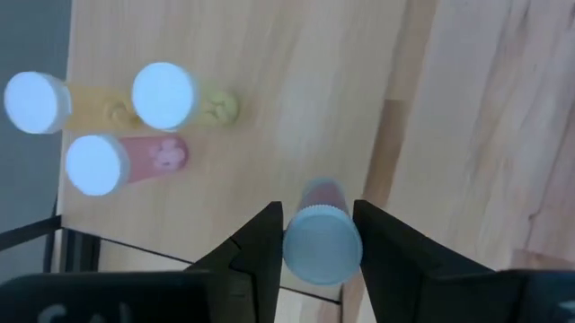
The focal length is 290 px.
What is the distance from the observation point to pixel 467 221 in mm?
205

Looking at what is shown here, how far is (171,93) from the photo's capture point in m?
0.115

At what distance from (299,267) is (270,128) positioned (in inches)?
3.98

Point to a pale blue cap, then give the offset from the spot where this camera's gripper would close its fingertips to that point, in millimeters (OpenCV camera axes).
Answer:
[321,244], offset (0, 6, -18)

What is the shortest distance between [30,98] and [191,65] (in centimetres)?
8.2

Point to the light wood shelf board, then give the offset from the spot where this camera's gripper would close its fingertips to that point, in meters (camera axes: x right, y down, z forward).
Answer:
(296,99), offset (-0.006, -0.058, 0.063)

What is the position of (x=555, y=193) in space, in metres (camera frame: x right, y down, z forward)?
(0.179, 0.019, 0.194)

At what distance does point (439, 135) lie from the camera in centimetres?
20.1

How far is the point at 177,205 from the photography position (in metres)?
0.191

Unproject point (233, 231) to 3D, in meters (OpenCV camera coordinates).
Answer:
(-0.037, 0.043, 0.186)

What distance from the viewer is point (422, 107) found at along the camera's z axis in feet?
0.659

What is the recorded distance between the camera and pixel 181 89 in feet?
0.377

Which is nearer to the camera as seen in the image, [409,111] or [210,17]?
[210,17]

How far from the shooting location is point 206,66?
17.9 cm

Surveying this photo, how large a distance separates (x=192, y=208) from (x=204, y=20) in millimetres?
118

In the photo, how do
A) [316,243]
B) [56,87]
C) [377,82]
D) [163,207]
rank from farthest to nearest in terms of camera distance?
[163,207] > [377,82] > [56,87] > [316,243]

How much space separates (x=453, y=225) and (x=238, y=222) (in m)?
0.151

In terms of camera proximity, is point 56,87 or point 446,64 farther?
point 446,64

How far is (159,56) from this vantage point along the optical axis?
0.598ft
